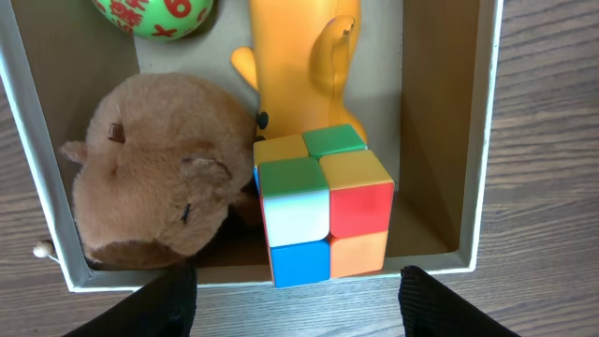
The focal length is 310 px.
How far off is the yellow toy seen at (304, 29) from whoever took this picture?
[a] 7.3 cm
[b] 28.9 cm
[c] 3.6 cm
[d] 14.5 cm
d
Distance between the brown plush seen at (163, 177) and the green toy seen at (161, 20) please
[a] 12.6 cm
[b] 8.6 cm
b
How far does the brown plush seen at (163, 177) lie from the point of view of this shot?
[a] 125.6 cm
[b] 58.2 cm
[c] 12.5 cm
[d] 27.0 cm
c
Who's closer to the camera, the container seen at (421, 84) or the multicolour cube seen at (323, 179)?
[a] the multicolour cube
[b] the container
a
